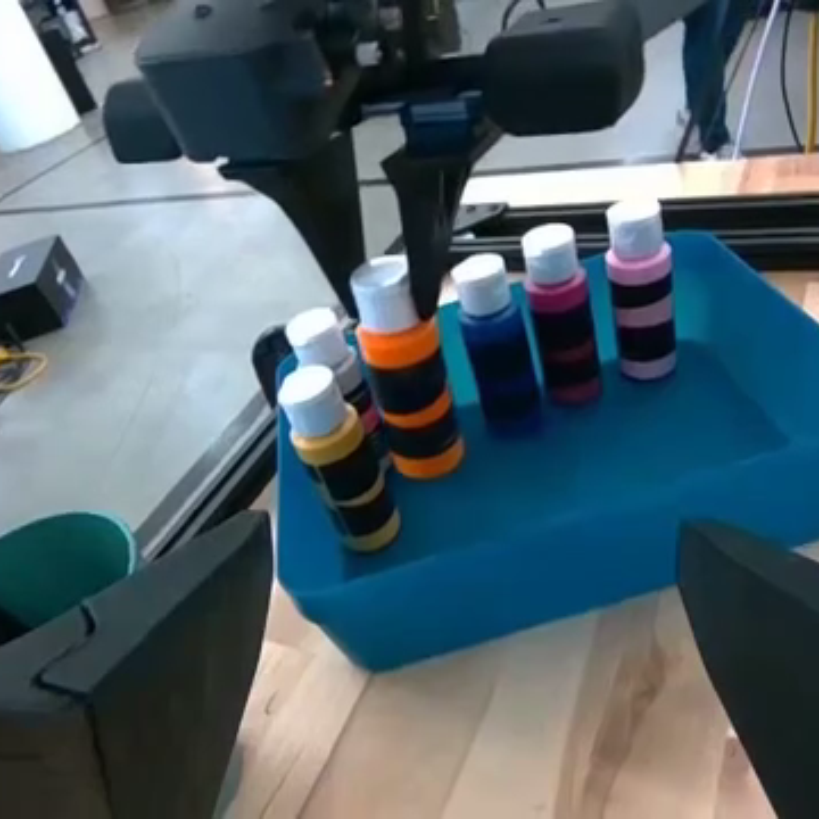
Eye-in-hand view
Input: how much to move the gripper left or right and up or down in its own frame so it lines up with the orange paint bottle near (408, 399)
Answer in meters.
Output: Left 0.011 meters and down 0.045 meters
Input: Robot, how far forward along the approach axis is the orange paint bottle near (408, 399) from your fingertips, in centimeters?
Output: 20.1 centimeters
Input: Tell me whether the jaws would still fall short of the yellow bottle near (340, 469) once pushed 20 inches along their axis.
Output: No
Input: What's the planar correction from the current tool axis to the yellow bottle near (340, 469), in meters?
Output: Left 0.043 meters and down 0.086 meters
